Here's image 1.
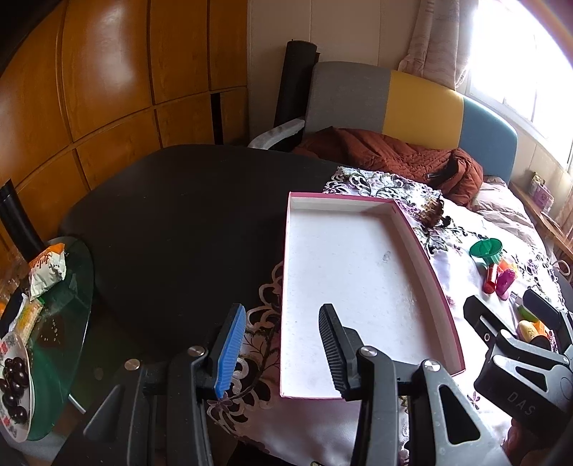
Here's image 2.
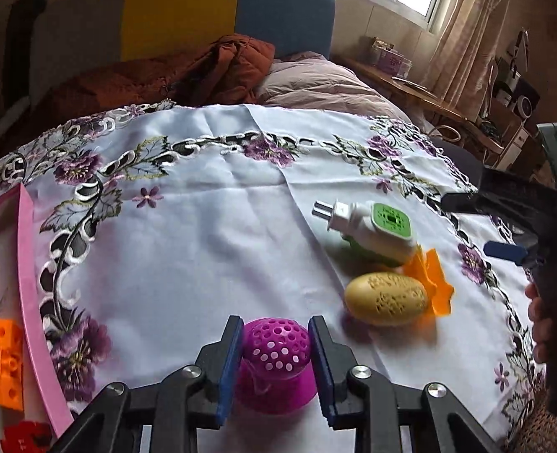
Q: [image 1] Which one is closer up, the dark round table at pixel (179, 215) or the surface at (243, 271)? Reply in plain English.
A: The closer one is the surface at (243, 271).
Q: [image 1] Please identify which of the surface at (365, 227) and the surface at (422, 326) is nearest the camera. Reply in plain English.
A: The surface at (422, 326), by the look of it.
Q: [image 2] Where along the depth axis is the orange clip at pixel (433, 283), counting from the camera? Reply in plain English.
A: 7.0 inches.
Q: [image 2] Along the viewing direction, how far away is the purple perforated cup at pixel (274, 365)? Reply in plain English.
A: The depth is 3.6 inches.
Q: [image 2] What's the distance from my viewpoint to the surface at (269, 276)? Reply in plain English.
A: 7.1 inches or so.
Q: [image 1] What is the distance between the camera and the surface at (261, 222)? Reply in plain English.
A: Close to 13.6 inches.
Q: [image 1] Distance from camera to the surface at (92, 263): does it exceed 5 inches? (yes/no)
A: yes
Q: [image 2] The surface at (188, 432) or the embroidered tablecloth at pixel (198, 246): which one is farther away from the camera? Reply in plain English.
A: The embroidered tablecloth at pixel (198, 246) is the more distant one.
